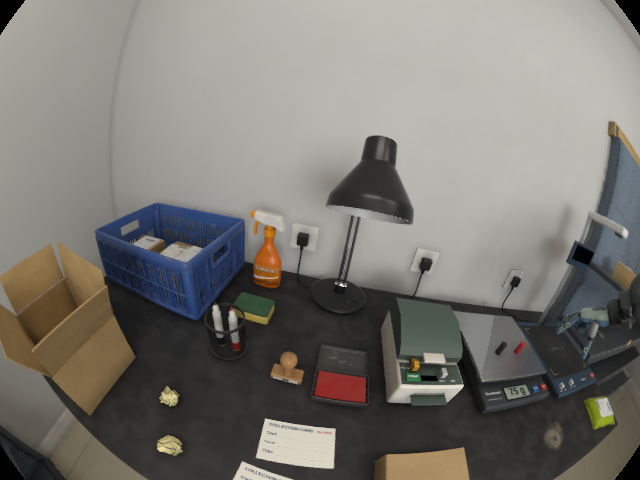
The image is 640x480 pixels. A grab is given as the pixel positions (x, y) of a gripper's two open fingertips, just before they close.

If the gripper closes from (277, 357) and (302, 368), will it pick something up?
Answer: Yes

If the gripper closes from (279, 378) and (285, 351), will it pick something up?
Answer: Yes

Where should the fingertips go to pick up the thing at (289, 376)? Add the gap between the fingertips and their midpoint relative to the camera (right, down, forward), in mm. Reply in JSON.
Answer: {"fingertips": [[275, 361], [301, 367]], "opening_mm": 50, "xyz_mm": [-60, 234, 382]}

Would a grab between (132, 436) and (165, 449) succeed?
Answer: No

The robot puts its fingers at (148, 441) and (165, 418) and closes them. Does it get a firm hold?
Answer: No

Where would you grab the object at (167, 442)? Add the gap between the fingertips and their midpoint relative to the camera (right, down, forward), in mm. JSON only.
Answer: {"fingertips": [[162, 459], [180, 435]], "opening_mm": 59, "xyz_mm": [-236, 330, 200]}

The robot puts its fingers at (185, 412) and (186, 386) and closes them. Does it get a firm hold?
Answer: No

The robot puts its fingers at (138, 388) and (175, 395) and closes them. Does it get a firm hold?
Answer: No

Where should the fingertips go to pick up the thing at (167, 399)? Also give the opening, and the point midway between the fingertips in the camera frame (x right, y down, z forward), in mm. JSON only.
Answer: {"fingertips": [[159, 406], [182, 392]], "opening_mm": 57, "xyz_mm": [-269, 288, 280]}

